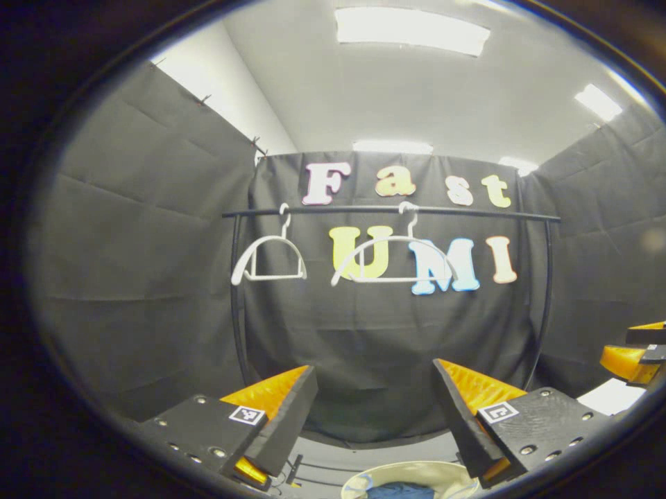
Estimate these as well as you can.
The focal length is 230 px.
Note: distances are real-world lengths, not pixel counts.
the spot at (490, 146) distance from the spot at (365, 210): 112.7 inches
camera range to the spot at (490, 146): 80.6 inches
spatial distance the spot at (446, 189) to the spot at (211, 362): 61.5 inches
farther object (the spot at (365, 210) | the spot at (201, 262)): the spot at (201, 262)
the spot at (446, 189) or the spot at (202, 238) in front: the spot at (202, 238)
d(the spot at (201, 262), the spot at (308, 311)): 22.5 inches
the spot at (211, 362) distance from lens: 30.9 inches
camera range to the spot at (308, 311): 39.5 inches
